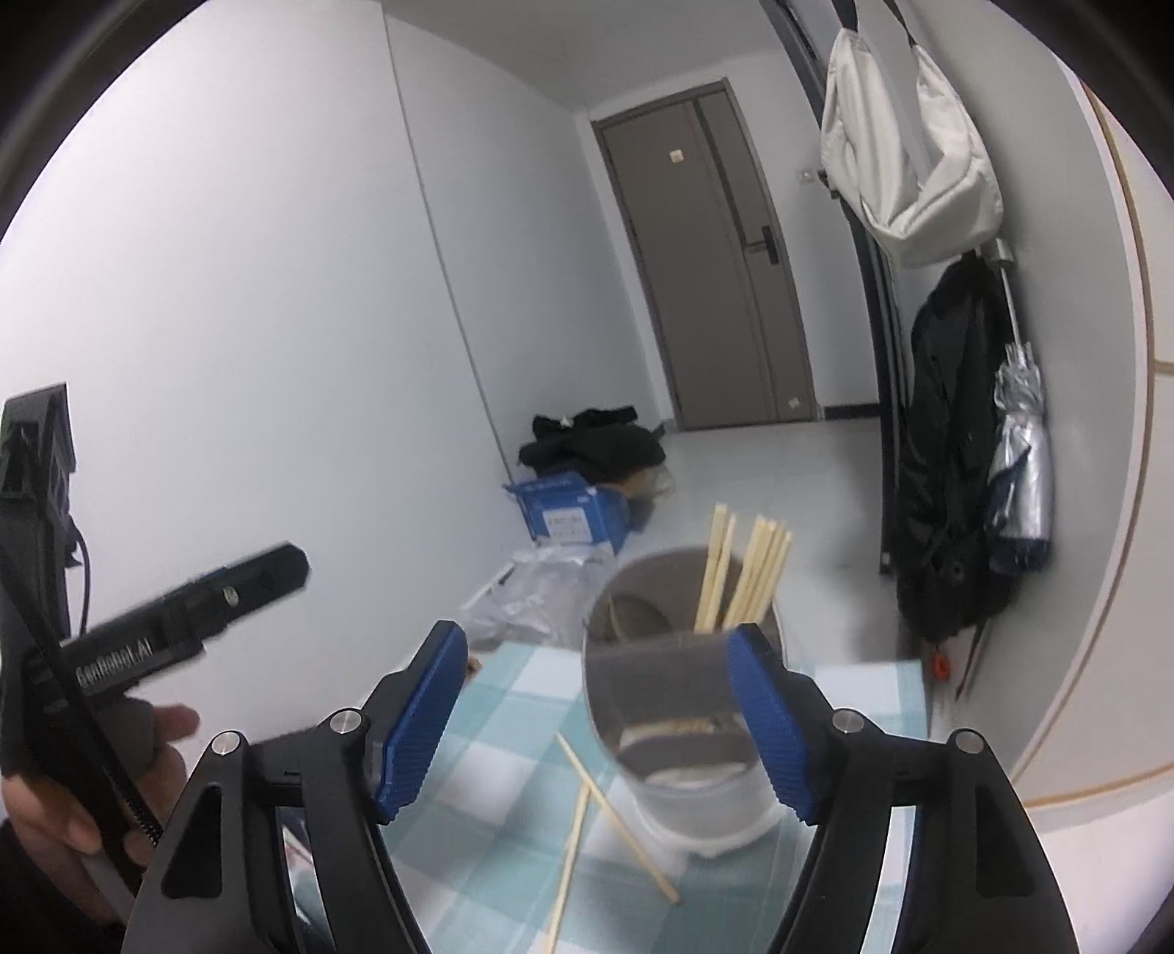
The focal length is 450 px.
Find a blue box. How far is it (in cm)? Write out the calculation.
Pixel: (564, 508)
Opposite edges: (518, 503), (628, 517)
Apparent span = √((628 − 518)² + (517 − 503)²) = 111 px
Physical span ≈ 38.0 cm
Distance = focal length × physical span / apparent span = 450 × 38.0 / 111 = 154.1 cm
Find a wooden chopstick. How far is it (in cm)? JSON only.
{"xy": [670, 892], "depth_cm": 20.8}
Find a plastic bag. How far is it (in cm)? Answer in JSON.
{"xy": [544, 597], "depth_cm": 113.6}
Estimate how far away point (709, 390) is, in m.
2.511
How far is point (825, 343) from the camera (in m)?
2.069
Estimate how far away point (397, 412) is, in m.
1.110
